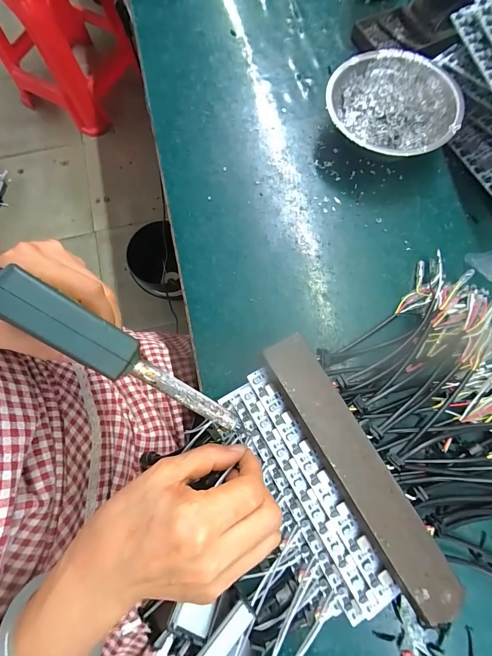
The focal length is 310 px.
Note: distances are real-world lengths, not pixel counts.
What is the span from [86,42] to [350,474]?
1.703m

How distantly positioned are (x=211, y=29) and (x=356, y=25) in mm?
169

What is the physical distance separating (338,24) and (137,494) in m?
0.536

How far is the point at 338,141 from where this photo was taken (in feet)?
1.093

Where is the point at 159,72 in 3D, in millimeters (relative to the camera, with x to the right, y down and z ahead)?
(-100, -296, 357)

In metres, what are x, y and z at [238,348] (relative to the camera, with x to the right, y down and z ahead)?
(-0.006, 0.019, 0.281)

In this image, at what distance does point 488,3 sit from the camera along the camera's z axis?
0.914 ft

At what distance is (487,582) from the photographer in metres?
0.237

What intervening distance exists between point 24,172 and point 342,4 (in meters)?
1.235

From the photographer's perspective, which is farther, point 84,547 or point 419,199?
point 419,199

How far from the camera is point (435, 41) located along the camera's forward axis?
1.134 ft

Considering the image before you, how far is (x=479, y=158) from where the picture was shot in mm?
309

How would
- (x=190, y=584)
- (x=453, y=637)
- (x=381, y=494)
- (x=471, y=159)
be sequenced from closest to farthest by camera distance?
(x=190, y=584)
(x=381, y=494)
(x=453, y=637)
(x=471, y=159)

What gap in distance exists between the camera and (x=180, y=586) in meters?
0.173

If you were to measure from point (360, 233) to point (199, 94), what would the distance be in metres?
0.241

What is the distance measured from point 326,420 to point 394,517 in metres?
0.074

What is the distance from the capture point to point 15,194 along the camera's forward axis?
3.740 ft

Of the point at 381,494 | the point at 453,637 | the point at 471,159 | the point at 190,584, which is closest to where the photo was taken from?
the point at 190,584

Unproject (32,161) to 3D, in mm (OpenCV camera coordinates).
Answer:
(-808, -631, 1165)

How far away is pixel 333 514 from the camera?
0.724ft

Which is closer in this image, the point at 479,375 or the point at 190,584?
the point at 190,584

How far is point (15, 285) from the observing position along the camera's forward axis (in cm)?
15.7

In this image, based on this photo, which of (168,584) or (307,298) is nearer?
(168,584)
